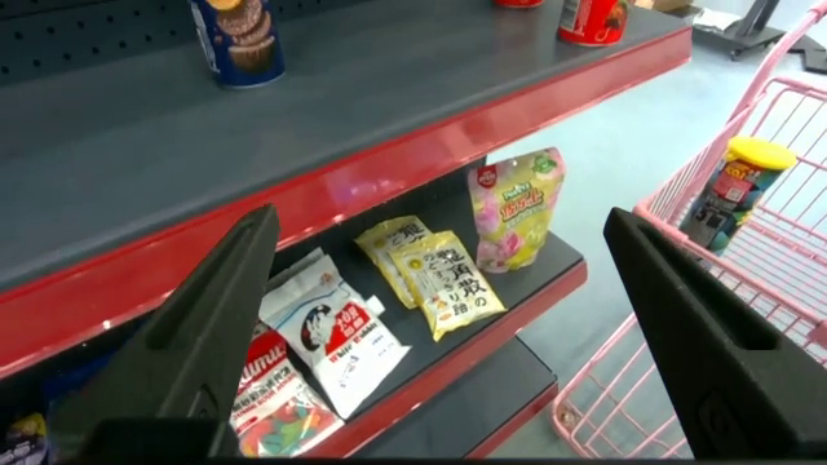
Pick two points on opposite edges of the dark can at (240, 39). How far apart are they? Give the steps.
Real size ~ 6.6 cm
Endpoints: (203, 47), (275, 32)
Size in pixels = sqrt((275 - 203)**2 + (47 - 32)**2) = 74 px
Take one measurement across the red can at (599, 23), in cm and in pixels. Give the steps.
Real size ~ 6.2 cm
Endpoints: (560, 23), (624, 23)
Size in pixels = 624 - 560 = 64 px
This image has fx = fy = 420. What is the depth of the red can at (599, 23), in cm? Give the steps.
Distance = focal length * real size / size in pixels = 420 * 6.2 / 64 = 40.7 cm
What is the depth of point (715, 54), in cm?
263.4
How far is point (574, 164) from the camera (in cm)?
192.9
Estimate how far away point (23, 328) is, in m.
0.23
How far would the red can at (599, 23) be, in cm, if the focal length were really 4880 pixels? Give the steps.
Distance = focal length * real size / size in pixels = 4880 * 6.2 / 64 = 472.8 cm
